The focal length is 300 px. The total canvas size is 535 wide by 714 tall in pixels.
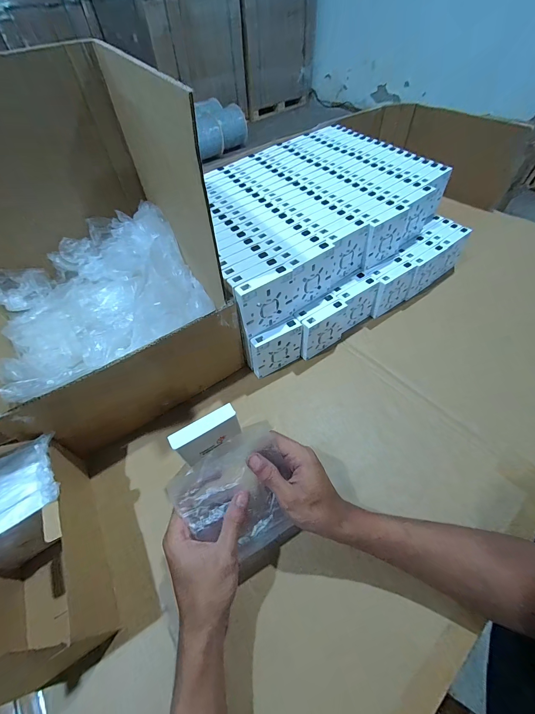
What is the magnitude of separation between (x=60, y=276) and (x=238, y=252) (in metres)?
0.32

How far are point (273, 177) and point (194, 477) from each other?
553 mm

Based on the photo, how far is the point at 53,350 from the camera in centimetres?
41.2

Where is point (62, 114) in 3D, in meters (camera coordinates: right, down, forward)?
(-0.281, -0.332, 0.405)

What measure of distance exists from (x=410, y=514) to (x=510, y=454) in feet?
0.56

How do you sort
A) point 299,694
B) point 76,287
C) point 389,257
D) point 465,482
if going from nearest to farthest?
point 299,694 < point 465,482 < point 76,287 < point 389,257

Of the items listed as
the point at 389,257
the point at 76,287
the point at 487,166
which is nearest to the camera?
the point at 76,287

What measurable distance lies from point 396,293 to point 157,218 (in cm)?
44.6

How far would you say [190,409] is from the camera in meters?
0.48

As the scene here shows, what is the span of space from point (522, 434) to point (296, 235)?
1.432 ft

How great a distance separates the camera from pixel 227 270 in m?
0.42

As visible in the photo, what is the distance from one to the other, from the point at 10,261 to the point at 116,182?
0.682 ft

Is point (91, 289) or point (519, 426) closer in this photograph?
point (519, 426)

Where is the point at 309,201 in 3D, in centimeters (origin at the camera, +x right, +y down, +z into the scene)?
(7.4, -27.7, 52.5)

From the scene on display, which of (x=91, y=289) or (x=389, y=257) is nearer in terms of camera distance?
(x=91, y=289)

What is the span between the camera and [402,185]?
1.787ft

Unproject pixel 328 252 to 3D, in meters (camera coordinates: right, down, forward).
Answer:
(0.092, -0.157, 0.443)

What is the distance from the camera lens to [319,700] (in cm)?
28.1

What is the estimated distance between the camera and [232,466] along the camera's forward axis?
320mm

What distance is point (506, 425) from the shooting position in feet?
1.41

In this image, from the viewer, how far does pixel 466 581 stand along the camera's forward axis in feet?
0.95

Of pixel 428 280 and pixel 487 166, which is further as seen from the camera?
pixel 487 166

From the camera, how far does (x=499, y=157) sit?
2.318ft
